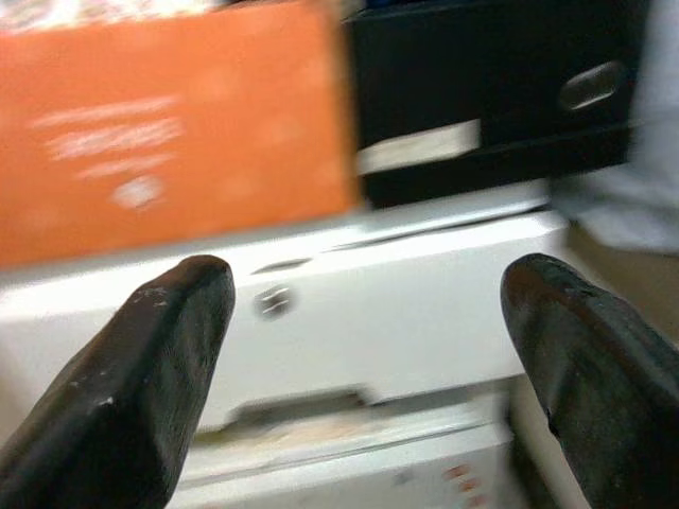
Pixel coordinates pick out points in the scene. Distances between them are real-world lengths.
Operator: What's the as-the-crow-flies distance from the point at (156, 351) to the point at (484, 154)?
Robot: 11.0 inches or so.
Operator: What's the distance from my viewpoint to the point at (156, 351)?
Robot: About 2.4 inches.
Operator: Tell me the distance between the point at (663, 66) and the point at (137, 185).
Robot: Roughly 13.9 inches in a straight line.
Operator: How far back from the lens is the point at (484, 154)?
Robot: The camera is 11.7 inches from the point at (484, 154).
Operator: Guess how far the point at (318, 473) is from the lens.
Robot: 17.3 inches.
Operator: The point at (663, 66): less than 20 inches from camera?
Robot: Yes.
